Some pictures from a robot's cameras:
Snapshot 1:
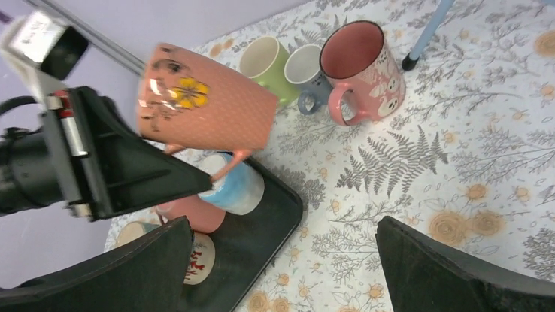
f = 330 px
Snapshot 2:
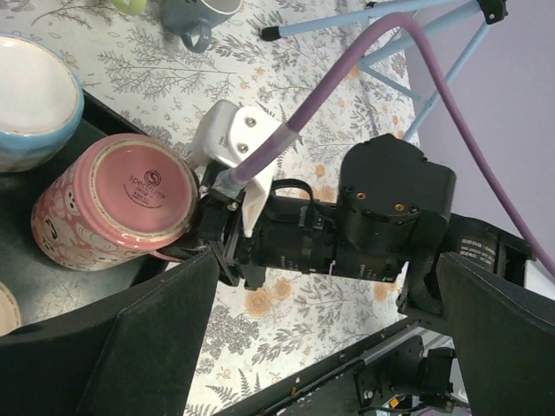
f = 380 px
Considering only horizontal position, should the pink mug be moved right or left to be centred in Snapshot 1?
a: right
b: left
b
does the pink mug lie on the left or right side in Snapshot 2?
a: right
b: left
b
